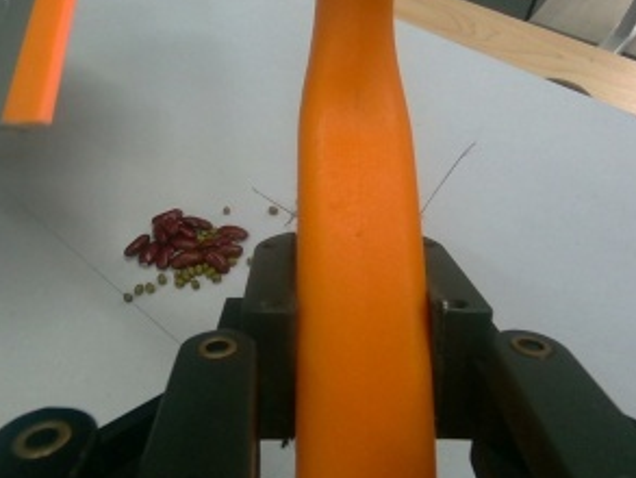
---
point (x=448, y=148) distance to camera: 297 millimeters.
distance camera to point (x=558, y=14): 1658 millimeters.
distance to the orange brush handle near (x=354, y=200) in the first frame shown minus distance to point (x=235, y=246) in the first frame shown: -152 millimeters.
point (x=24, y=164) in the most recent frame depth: 281 millimeters.
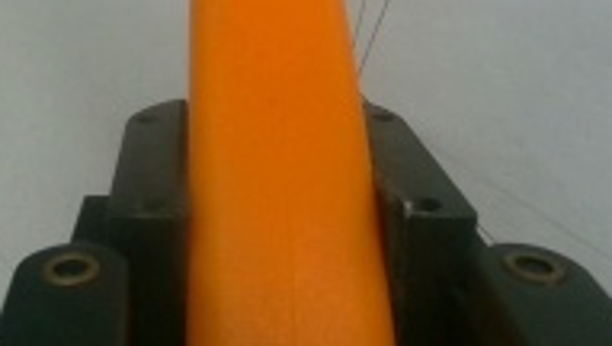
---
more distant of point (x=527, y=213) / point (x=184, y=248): Point (x=527, y=213).
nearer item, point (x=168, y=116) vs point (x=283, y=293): Point (x=283, y=293).
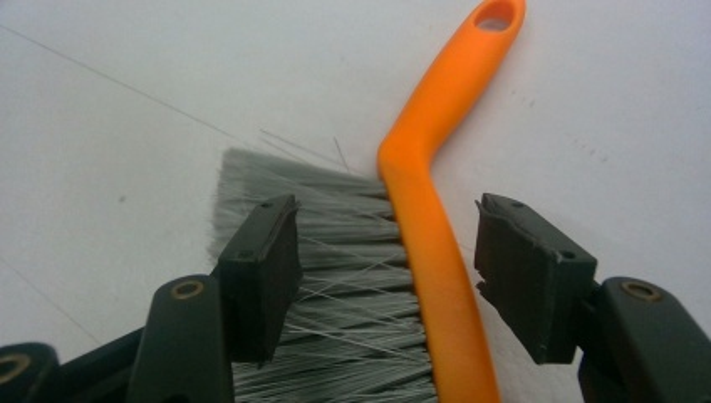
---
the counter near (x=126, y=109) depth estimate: 176 millimeters.
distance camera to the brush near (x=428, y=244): 106 millimeters.
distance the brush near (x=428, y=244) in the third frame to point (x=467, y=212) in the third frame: 36 millimeters.
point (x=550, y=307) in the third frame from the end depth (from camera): 232 millimeters.
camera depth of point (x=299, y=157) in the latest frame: 152 millimeters.
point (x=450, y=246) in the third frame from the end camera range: 253 millimeters.
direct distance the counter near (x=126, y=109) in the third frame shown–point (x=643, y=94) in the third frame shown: 231 millimeters.
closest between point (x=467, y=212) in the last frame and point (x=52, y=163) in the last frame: Point (x=467, y=212) in the last frame.
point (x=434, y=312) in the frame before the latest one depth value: 84 millimeters.
